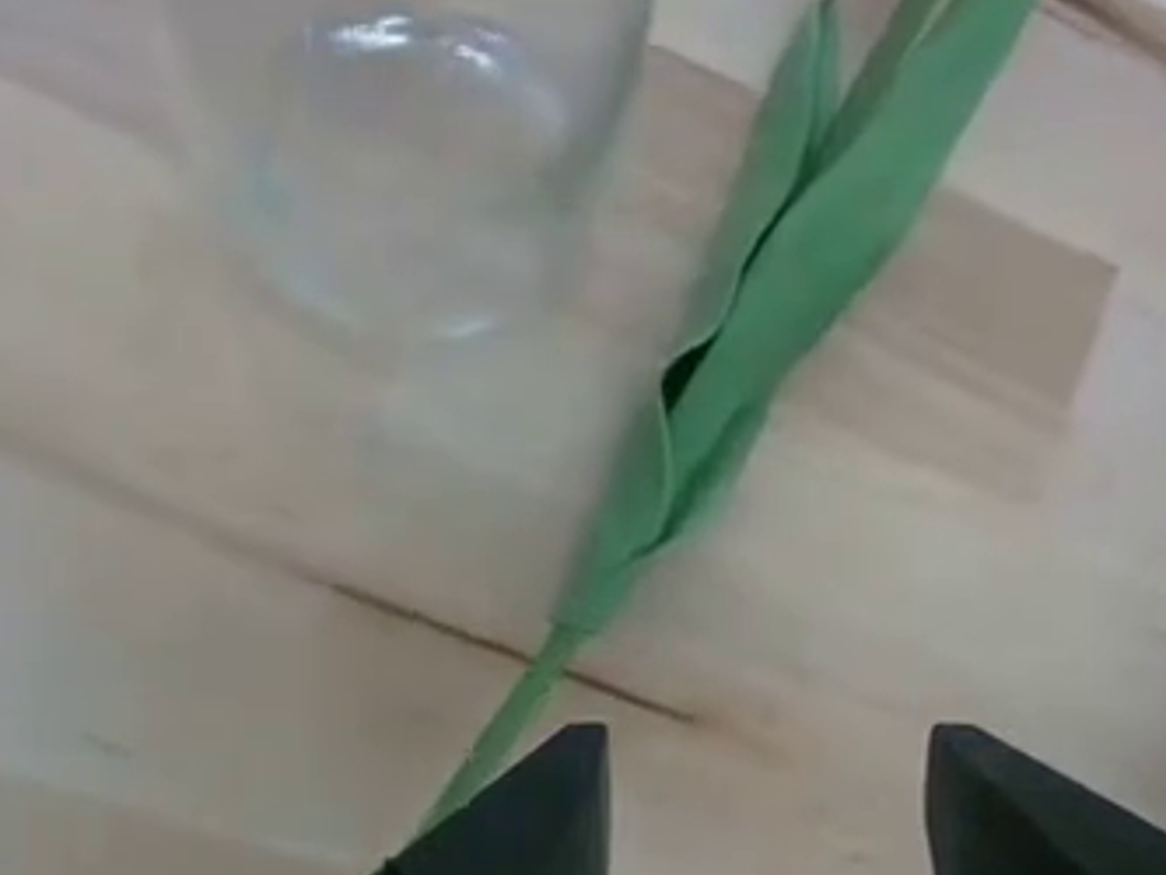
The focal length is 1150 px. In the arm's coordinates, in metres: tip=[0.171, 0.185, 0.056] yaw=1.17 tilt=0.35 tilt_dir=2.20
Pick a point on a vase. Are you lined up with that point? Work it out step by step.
Vase: pixel (407, 127)
Going straight down, the gripper lands at: (670, 682)
Gap right in the image ≈ -0.039 m
Gap up in the image ≈ 0.082 m
Image right, in the arm's axes = (cos(yaw), sin(yaw)) = (cos(1.17), sin(1.17)) = (0.390, 0.921)
Image up, in the arm's axes = (-sin(yaw), cos(yaw)) = (-0.921, 0.390)
Move = gap right × image right + gap up × image up = -0.039 × (0.390, 0.921) + 0.082 × (-0.921, 0.390) = (-0.091, -0.004) m
Target = tip + move = (0.171, 0.185) + (-0.091, -0.004) = (0.080, 0.181) m
Distance to move = √((-0.091)² + (-0.004)²) = 0.091 m
Lined up (within 0.02 m)? 0.091 ≥ 0.02, so no
